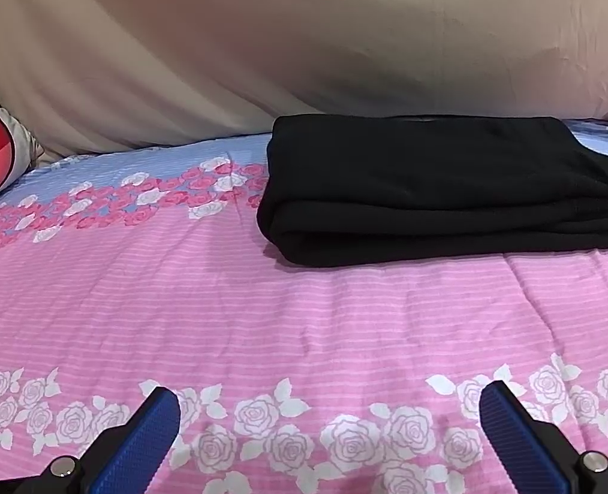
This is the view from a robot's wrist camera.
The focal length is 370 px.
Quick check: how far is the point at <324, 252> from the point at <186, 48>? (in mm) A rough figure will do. around 324 mm
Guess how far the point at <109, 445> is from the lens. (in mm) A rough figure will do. around 72 mm
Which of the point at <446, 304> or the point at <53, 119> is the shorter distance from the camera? the point at <446, 304>
